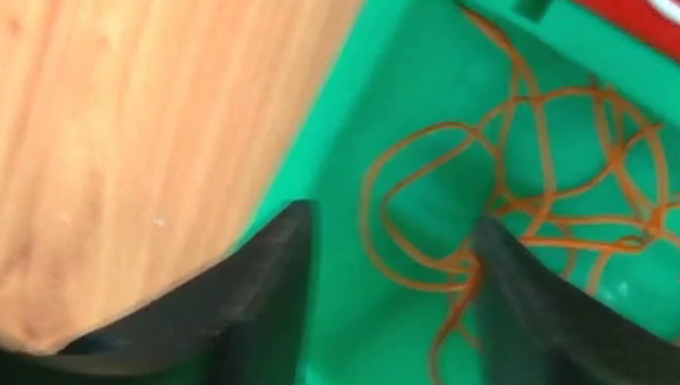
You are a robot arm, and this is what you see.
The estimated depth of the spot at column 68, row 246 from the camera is 0.327 m.
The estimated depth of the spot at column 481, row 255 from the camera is 0.122 m.
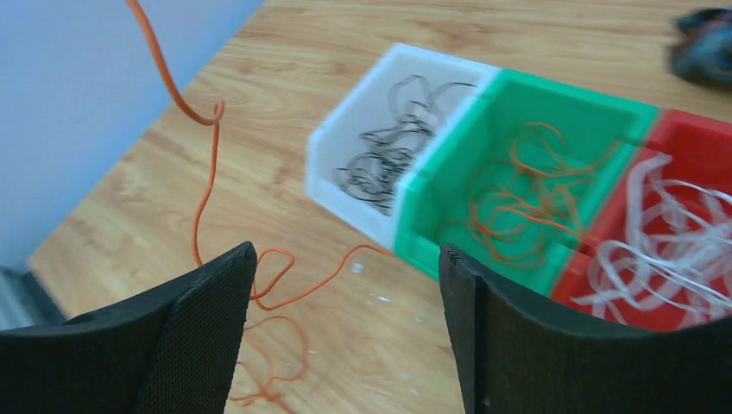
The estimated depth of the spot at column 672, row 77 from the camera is 0.350 m.
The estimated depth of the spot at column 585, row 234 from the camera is 0.228 m.
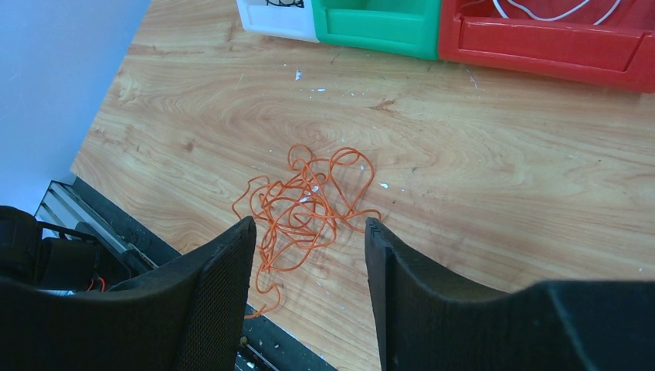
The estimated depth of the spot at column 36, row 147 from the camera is 0.610 m.
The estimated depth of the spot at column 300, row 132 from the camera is 0.325 m.
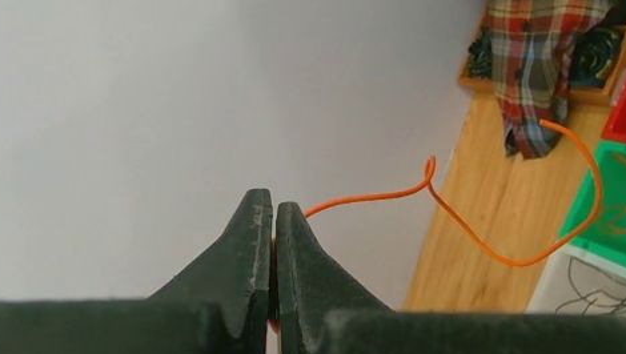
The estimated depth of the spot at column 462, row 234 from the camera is 0.874 m.
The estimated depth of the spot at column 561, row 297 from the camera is 0.645 m.
